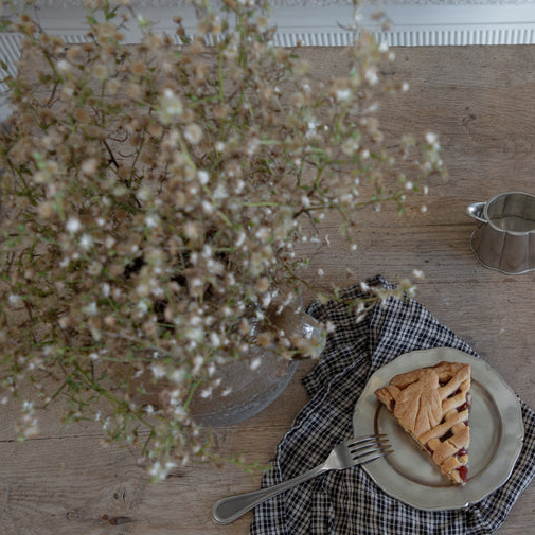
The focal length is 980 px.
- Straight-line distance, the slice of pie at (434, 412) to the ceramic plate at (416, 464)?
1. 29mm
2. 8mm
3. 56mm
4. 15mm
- 3
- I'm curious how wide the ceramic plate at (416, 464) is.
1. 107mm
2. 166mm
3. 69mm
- 2
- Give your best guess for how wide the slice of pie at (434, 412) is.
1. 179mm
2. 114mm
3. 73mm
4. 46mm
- 3
